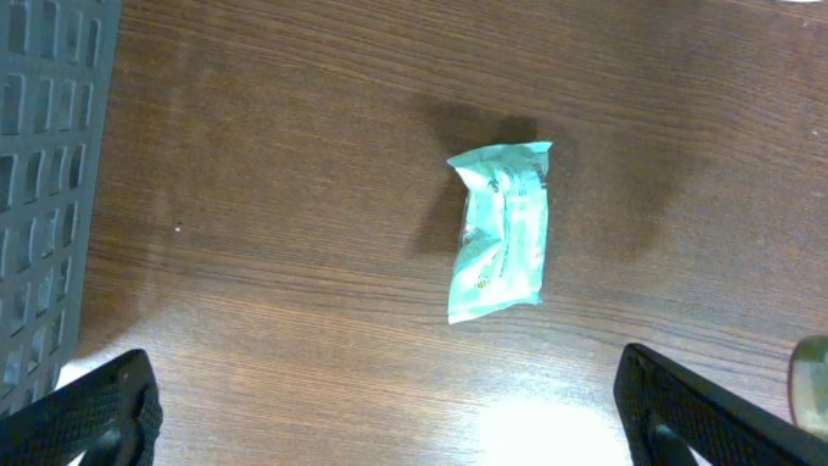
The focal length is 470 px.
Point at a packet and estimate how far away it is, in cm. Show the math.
Position in the image: (500, 170)
Opposite edges: (499, 146), (500, 308)
Size in pixels = sqrt((500 - 499)**2 + (308 - 146)**2) = 162 px
Physical size ~ 11.2 cm
Depth = focal length * physical size / size in pixels = 470 * 11.2 / 162 = 32.5 cm
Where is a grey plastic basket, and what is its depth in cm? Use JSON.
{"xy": [25, 0], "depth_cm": 21.5}
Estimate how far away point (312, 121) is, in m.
0.333
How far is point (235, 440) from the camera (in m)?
0.374
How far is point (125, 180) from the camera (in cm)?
33.4
